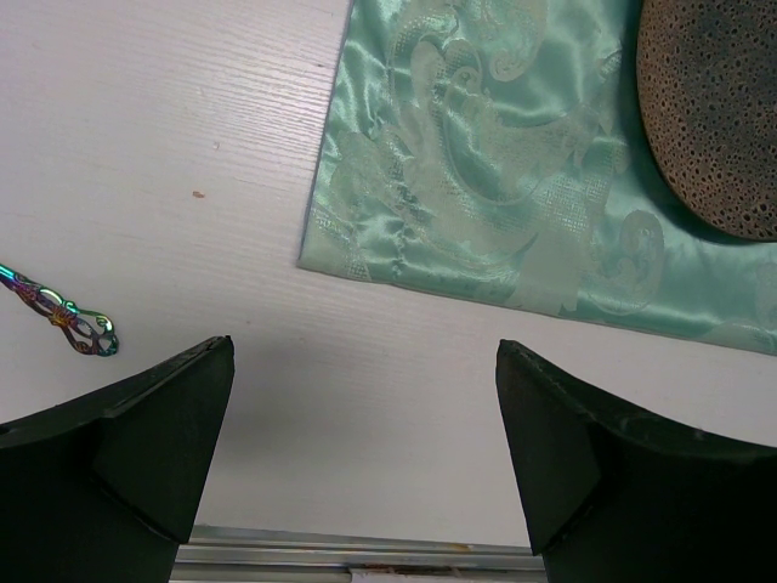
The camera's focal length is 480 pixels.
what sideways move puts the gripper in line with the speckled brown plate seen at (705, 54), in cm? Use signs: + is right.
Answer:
22.0
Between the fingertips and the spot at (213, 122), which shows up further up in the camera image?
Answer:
the spot at (213, 122)
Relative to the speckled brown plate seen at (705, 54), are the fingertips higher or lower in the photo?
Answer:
lower
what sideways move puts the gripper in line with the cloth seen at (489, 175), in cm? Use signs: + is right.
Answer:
7.4
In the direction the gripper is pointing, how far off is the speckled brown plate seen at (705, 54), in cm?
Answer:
24.2
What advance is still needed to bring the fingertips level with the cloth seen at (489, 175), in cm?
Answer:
16.8
